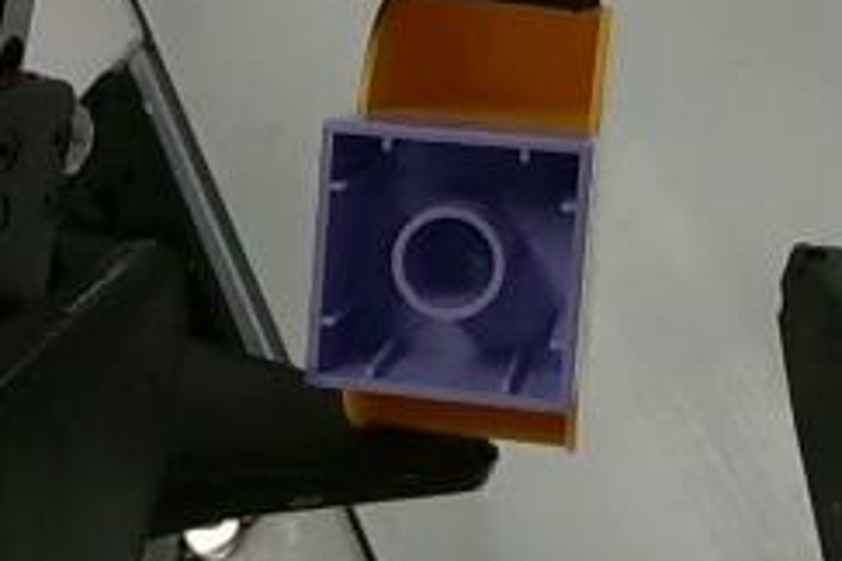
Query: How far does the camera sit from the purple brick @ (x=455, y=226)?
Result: 0.167 meters.
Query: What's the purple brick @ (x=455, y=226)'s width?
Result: 0.031 meters.
